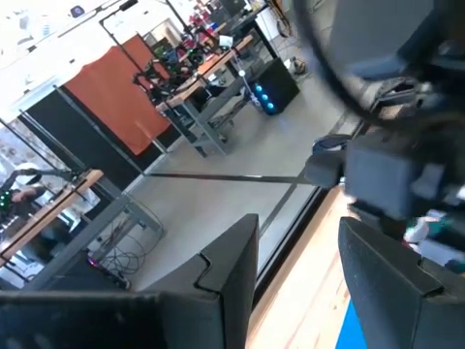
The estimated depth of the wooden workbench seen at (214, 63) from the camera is 3.366 meters.
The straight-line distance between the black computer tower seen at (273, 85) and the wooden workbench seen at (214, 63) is 0.698 meters.
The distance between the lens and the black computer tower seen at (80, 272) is 2.530 meters.
